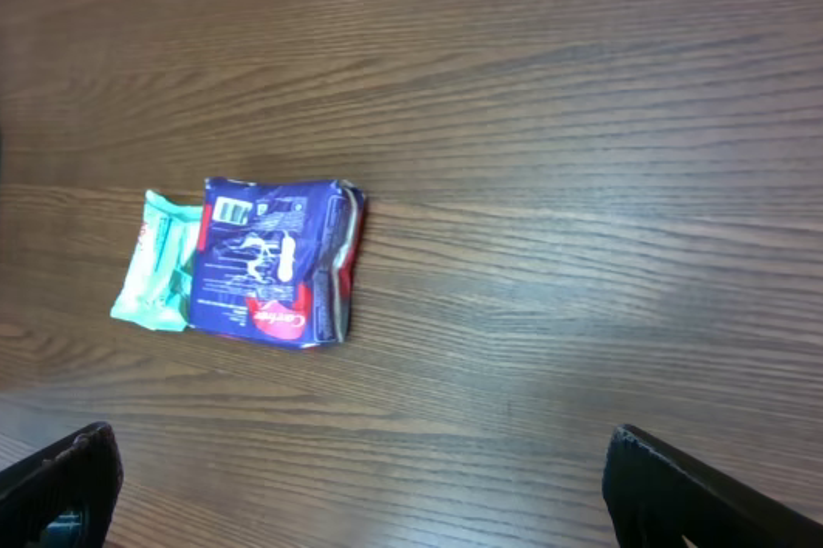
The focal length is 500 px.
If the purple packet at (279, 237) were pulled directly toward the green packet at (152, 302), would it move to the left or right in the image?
Left.
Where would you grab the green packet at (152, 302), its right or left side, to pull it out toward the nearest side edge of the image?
Left.
